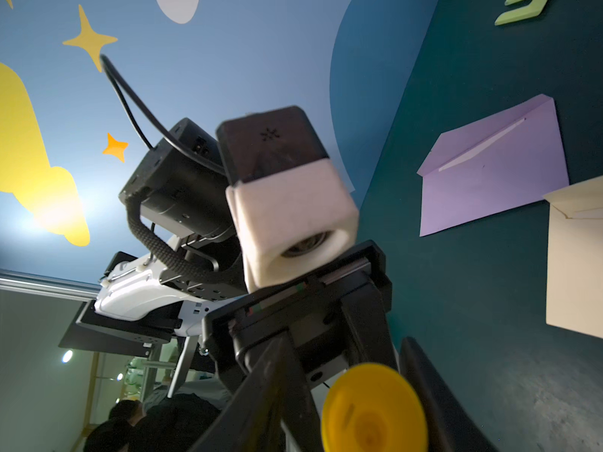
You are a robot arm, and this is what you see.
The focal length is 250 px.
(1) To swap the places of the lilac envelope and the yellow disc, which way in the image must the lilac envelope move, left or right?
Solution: left
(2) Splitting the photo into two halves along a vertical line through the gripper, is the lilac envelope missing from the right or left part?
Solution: left
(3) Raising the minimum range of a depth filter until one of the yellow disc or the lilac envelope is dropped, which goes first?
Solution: the yellow disc
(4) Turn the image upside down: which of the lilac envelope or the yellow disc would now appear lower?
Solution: the lilac envelope
